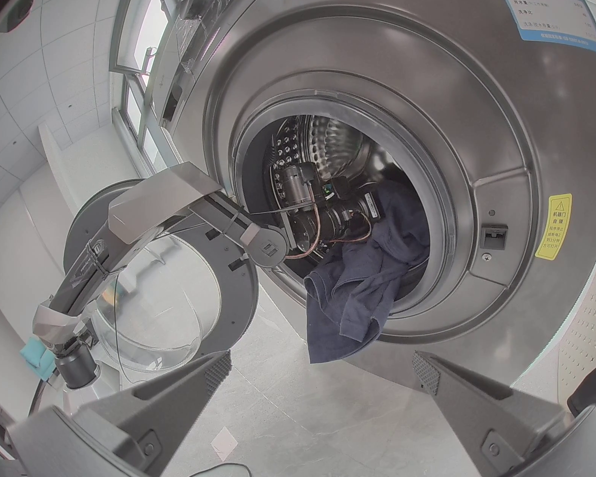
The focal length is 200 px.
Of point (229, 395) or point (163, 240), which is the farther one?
point (229, 395)

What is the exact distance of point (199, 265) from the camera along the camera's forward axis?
14.32 inches

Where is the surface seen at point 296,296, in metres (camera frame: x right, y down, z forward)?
(-0.004, 0.132, 0.433)

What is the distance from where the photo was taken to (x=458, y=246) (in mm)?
140

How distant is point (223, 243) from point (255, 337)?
22.61 inches

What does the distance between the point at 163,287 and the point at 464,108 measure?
49.9 cm

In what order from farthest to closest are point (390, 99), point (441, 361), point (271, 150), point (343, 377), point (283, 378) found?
point (283, 378) > point (343, 377) > point (271, 150) > point (390, 99) > point (441, 361)

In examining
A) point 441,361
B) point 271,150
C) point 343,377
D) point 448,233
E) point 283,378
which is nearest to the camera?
point 441,361

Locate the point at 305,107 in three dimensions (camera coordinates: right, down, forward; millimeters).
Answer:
(5, -117, 157)

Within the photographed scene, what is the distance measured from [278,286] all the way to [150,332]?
33.1 centimetres

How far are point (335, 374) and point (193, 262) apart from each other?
0.494 m

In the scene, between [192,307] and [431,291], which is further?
[192,307]

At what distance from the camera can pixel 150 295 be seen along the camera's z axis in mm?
350

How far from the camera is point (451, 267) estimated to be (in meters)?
0.153

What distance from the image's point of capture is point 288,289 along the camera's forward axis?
438 mm

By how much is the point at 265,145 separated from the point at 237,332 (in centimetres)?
40.6

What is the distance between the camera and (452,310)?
0.175m

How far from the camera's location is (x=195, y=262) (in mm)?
361

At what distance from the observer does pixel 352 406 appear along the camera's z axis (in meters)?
0.390

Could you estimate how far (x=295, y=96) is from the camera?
6.23 inches

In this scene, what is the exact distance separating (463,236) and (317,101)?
0.557 ft

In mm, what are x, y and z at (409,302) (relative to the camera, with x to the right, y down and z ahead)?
(139, 79, 214)
